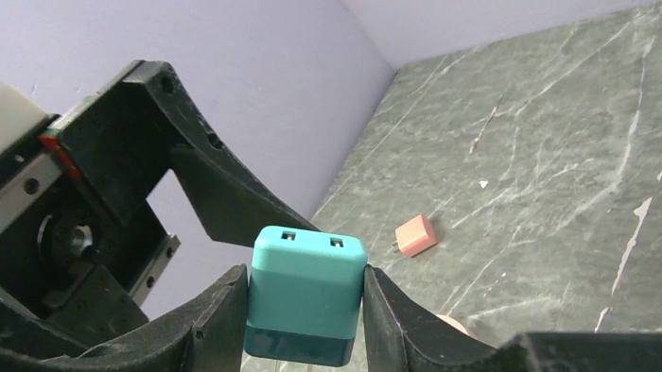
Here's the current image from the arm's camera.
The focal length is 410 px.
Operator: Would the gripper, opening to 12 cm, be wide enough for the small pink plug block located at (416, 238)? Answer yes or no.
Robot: yes
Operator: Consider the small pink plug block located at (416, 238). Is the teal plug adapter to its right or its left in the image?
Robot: left
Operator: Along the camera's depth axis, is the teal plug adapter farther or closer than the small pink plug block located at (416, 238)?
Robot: closer
